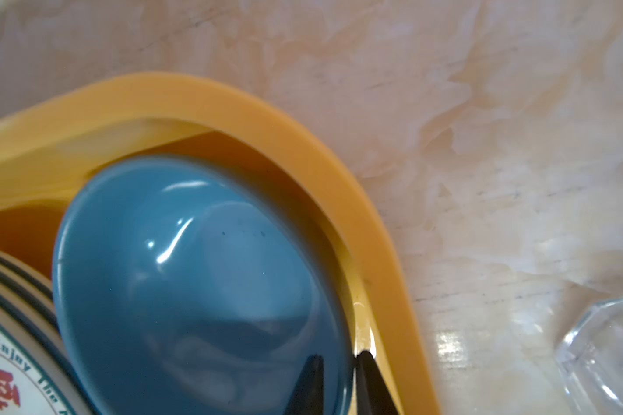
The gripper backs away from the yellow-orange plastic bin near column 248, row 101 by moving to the right.
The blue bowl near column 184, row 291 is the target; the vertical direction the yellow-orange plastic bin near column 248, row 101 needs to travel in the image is down.
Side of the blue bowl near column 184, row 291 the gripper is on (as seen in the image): right
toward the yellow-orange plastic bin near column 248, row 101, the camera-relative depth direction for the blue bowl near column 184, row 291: closer
